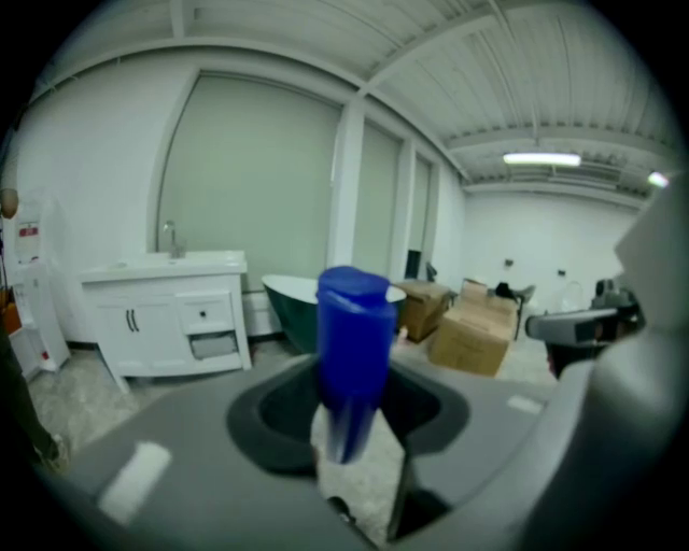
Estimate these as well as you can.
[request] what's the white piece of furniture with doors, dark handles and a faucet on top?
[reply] a bathroom sink vanity
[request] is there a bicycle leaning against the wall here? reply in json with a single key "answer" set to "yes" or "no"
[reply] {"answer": "no"}
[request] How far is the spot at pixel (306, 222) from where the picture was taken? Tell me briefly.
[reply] Close to 1.47m.
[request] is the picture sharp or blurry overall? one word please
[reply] blurry
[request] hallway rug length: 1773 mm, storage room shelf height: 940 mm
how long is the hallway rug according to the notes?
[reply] 1773 mm
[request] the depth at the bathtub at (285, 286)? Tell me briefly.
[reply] Its depth is about 1.22m.
